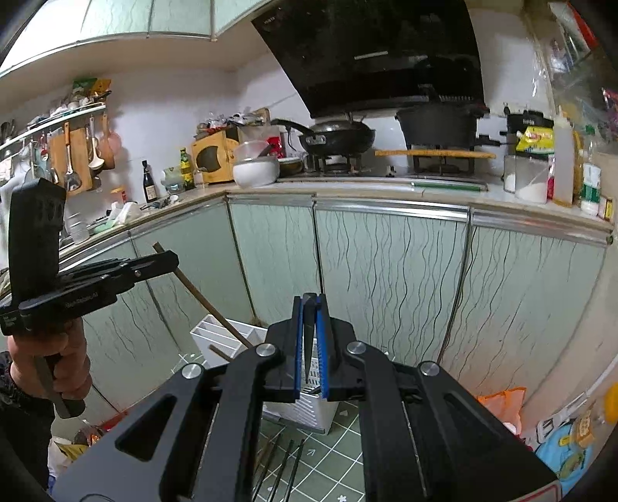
**Could you work out the distance between the spot at pixel (314, 309) and the spot at pixel (283, 117) (inches)? Round it. Return JSON.**
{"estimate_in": 58}

**Estimate depth: the spot at pixel (343, 58). (Unit: inches) Round it. Return JSON.**
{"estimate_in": 30}

**distance from the spot at pixel (136, 197) to the spot at pixel (343, 58) (inches)? Round it. Return JSON.**
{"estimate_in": 50}

**What's nearer the camera in this picture, the spot at pixel (283, 117) or the spot at pixel (107, 258)? Return JSON.**
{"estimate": "spot at pixel (107, 258)"}

